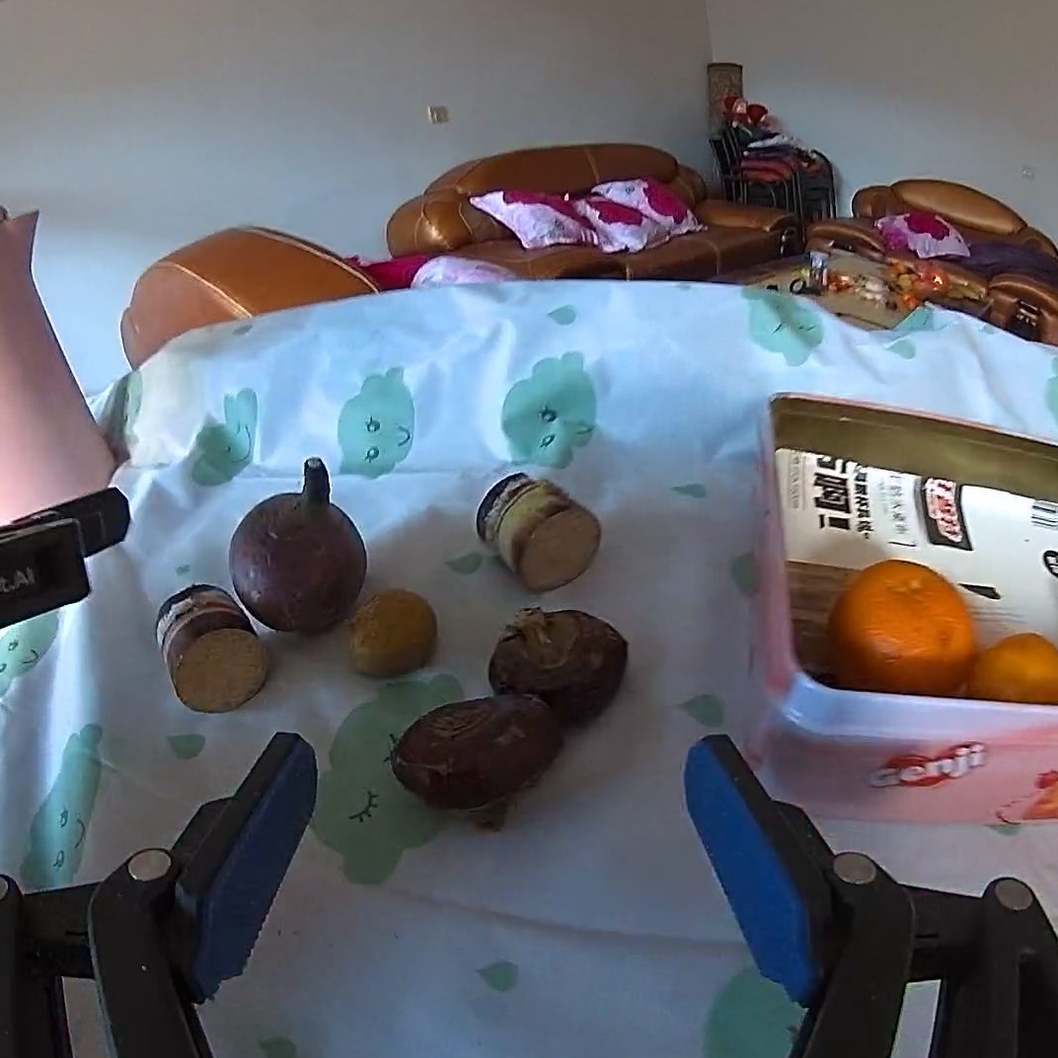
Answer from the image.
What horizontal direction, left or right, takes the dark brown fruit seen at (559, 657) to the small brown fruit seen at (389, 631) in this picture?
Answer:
left
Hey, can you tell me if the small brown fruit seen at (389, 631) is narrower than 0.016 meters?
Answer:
no
